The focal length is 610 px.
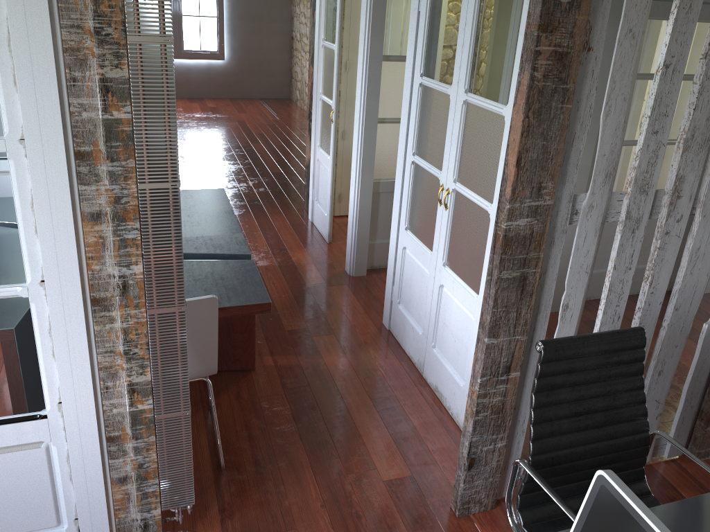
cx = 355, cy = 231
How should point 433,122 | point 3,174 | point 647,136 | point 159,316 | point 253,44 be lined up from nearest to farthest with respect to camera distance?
1. point 3,174
2. point 159,316
3. point 647,136
4. point 433,122
5. point 253,44

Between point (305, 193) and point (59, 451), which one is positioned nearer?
point (59, 451)

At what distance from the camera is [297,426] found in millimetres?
3043

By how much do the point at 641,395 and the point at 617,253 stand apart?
1.77 feet

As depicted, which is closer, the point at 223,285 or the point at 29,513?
the point at 29,513

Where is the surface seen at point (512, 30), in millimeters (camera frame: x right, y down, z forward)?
(633, -813, 2474)

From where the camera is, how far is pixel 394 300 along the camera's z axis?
383cm

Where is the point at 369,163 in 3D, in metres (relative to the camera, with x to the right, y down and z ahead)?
(0.11, -0.49, 4.34)

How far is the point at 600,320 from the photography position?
8.09ft

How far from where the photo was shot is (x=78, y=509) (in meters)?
2.09

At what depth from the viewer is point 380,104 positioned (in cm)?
432

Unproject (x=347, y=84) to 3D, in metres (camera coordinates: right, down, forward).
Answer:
(-0.06, -1.29, 5.37)

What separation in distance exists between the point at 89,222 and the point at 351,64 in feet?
12.9

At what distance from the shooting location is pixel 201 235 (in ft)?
11.5

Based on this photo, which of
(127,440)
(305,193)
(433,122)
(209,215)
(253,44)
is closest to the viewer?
(127,440)

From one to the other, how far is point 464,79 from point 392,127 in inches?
63.3

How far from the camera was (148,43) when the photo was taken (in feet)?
5.20

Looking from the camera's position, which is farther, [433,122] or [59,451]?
[433,122]

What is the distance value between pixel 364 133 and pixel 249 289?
1714 mm

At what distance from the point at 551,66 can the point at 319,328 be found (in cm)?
245

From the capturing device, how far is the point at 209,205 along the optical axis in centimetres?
400

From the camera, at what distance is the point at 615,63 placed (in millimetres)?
2031

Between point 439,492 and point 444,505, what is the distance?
0.07m
